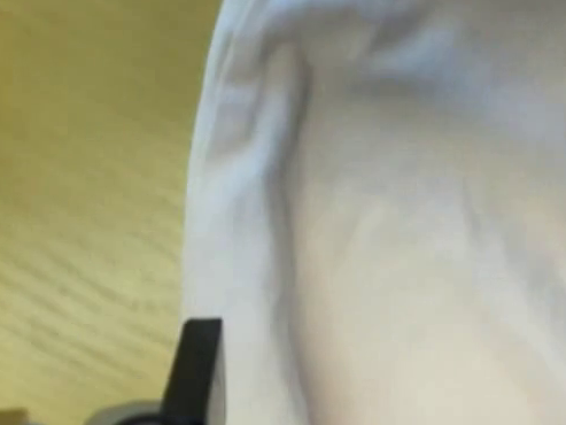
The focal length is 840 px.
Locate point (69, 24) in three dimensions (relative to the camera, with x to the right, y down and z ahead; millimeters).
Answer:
(-49, -43, 199)

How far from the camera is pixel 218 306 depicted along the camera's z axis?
0.21m

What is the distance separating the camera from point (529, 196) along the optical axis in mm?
203

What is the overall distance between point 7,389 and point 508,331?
0.450 ft

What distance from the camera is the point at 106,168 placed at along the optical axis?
0.689 ft

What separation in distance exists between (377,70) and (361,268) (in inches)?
1.93

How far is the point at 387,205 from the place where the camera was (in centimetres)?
20.6

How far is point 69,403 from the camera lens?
0.766ft

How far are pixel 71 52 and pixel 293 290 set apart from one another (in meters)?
0.08

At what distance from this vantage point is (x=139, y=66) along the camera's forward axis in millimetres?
201

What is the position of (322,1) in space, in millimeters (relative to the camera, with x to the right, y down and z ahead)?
(9, -47, 191)

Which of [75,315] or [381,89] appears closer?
[381,89]

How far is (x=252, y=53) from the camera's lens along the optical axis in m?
0.20

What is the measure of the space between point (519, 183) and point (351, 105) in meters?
0.04

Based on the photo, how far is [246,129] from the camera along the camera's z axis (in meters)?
0.20

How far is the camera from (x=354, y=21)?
0.631ft

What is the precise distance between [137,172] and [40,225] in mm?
29

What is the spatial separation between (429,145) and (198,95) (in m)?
0.06

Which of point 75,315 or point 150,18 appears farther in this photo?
point 75,315

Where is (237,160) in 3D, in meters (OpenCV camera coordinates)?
(-0.011, -0.012, 0.203)
